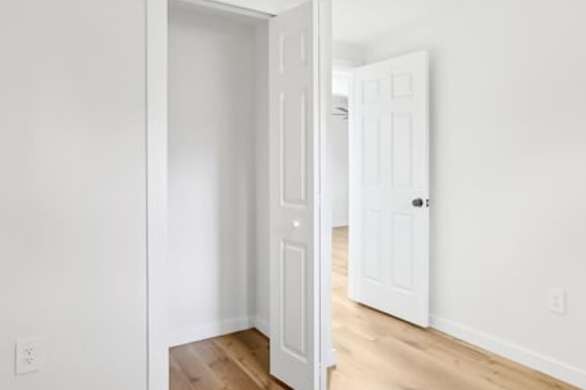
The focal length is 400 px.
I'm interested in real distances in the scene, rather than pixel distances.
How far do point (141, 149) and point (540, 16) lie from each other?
245cm

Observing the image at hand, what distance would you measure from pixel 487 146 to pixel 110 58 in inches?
94.3

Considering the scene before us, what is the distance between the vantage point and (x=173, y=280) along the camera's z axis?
3.00 metres

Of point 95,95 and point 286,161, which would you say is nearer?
point 95,95

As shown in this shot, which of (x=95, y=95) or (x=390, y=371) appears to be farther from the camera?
(x=390, y=371)

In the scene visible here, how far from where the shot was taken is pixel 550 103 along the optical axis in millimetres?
2322

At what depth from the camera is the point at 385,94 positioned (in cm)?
332

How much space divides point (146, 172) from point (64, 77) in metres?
0.56

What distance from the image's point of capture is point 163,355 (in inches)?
82.9

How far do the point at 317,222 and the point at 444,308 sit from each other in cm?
156

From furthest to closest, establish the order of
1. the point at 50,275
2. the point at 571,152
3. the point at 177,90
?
the point at 177,90
the point at 571,152
the point at 50,275

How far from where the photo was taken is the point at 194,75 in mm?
2975

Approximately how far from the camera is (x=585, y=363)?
87.7 inches

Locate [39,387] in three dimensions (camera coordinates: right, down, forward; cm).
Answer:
(-110, 84, 185)

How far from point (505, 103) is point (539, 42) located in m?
0.41

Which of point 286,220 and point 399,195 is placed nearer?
point 286,220

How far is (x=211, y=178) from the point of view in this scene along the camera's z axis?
313 cm

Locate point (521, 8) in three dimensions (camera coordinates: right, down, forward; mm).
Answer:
(1457, -1186, 2419)

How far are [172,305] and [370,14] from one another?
261cm

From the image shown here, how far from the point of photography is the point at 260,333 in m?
3.17

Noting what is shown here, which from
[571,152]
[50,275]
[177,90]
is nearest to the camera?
[50,275]

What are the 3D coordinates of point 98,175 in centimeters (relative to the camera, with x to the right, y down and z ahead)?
(-92, -10, 194)

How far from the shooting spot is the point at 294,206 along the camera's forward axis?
7.44ft
